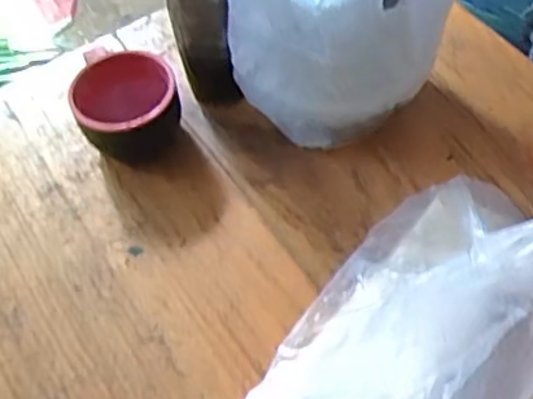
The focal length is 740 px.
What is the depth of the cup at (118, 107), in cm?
69.4
